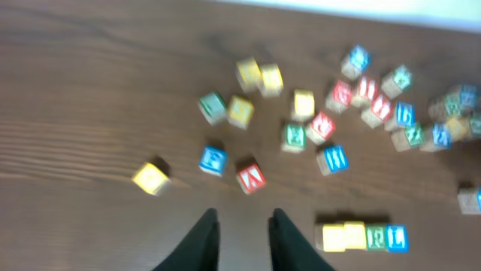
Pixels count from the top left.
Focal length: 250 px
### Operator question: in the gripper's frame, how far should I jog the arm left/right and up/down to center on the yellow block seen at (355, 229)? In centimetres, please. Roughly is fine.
right 16cm; down 19cm

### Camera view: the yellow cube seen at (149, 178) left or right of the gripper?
left

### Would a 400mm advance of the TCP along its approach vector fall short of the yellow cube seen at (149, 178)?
nope

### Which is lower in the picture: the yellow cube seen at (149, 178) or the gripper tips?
the gripper tips

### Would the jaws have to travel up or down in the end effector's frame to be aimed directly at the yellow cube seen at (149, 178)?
down

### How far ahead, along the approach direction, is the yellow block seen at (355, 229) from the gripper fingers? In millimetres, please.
172mm

